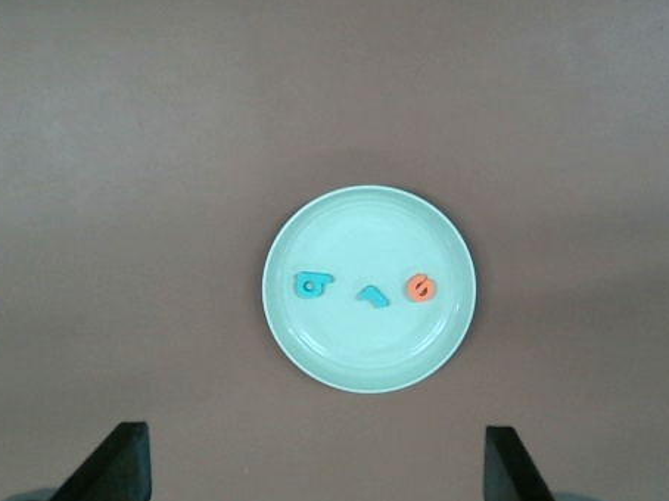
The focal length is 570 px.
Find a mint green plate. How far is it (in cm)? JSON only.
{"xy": [377, 236], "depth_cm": 54.8}
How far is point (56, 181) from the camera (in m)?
0.550
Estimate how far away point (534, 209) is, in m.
0.546
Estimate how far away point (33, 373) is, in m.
0.576
